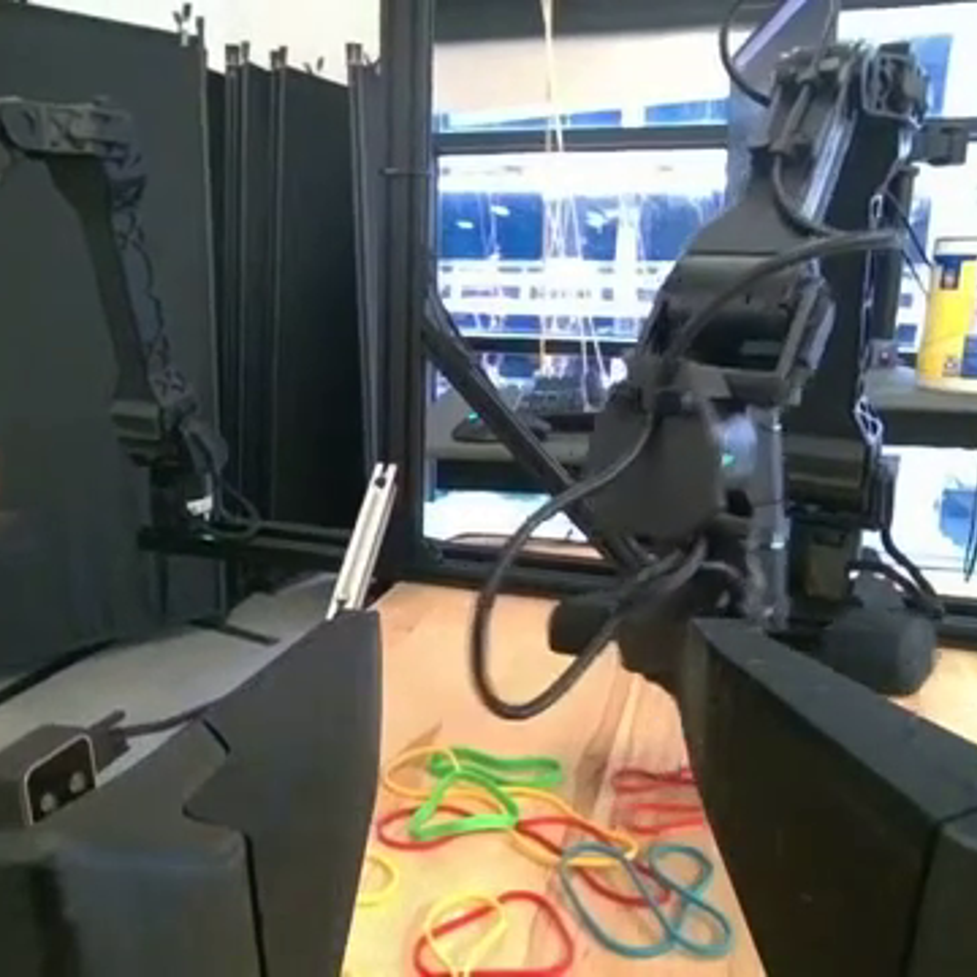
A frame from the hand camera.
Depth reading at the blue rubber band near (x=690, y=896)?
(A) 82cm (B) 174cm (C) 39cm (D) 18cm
(C) 39cm
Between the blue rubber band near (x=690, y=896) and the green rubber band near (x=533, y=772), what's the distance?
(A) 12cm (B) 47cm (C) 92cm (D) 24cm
(A) 12cm
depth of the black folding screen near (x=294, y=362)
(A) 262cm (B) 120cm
(A) 262cm
